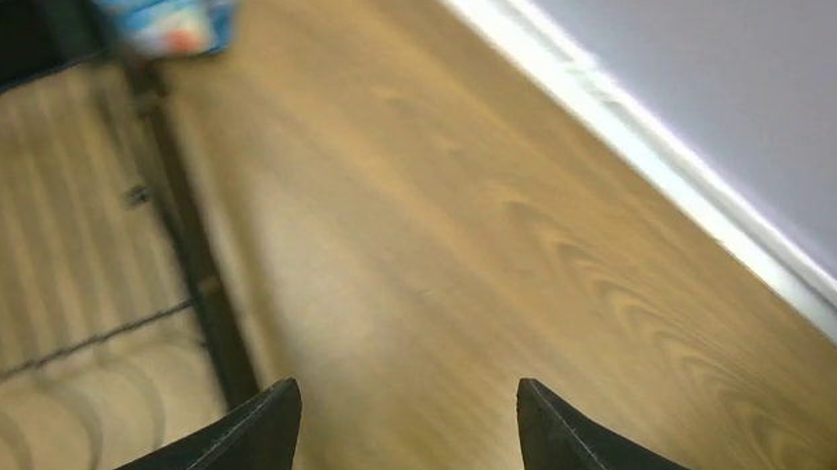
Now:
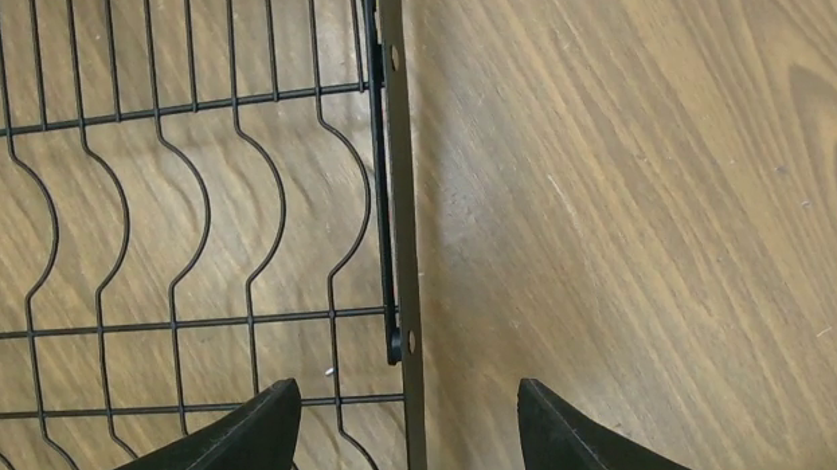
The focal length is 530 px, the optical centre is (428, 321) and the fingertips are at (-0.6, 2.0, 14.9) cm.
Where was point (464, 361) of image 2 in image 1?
out of view
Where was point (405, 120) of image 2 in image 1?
[230, 318]
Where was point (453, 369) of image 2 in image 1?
out of view
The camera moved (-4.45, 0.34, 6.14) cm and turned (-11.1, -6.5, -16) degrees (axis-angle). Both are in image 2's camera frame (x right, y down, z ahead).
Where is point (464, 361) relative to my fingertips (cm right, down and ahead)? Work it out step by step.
In image 1: out of view, so can't triangulate
Estimated depth: about 23.4 cm
Right of the camera = (x - centre x) * depth / focal length = (464 - 428) * 23.4 / 530 = 1.6 cm
Down from the camera = (y - centre y) * depth / focal length = (361 - 321) * 23.4 / 530 = 1.8 cm
From the fingertips = (right, down, depth) - fingertips = (1.6, 1.8, 23.4) - (-0.6, 2.0, 14.9) = (2.2, -0.2, 8.5) cm
Is that point where the fingertips would close? no
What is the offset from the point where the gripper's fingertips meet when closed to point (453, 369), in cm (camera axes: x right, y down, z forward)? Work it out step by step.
In image 1: out of view, so can't triangulate
Estimated depth: about 23.5 cm
Right of the camera = (x - centre x) * depth / focal length = (453 - 428) * 23.5 / 530 = 1.1 cm
Down from the camera = (y - centre y) * depth / focal length = (369 - 321) * 23.5 / 530 = 2.1 cm
From the fingertips = (right, down, depth) - fingertips = (1.1, 2.1, 23.5) - (-0.6, 2.0, 14.9) = (1.7, 0.1, 8.6) cm
Is that point where the fingertips would close? no
